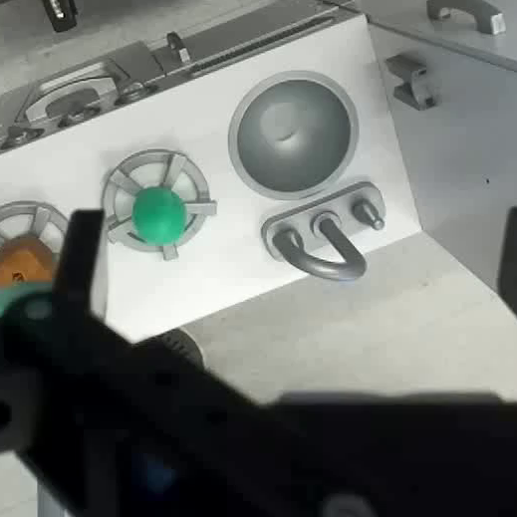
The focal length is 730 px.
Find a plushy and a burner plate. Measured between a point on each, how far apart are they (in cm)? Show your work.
Plushy: at (160, 215), depth ~ 85.7 cm
Burner plate: at (200, 207), depth ~ 89.5 cm
Offset in the image plane ~ 4.8 cm
Depth offset = 89.5 - 85.7 = 3.8 cm
Straight-line distance = sqrt(offset in the image plane**2 + depth offset**2) = sqrt(4.8**2 + 3.8**2) = 6.1 cm
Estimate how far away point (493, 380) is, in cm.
158.9
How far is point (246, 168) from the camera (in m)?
0.897
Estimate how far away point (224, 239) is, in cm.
92.7
